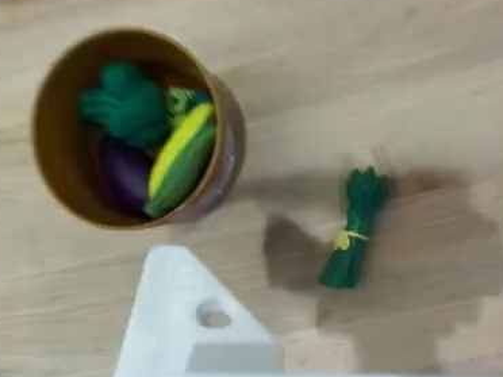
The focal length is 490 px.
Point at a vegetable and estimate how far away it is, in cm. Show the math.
Pixel: (353, 230)
Endpoints: (334, 287), (373, 168)
Size in the image = sqrt((373 - 334)^2 + (287 - 168)^2) = 125 px
Real size ≈ 10.2 cm
Distance from the camera = focal length * real size / size in the image = 490 * 10.2 / 125 = 40.0 cm
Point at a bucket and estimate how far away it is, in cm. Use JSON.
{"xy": [137, 126], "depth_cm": 37.6}
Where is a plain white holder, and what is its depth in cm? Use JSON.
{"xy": [181, 352], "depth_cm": 11.9}
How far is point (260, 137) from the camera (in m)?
0.44
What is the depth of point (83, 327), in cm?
43.3
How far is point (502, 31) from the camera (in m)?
0.42
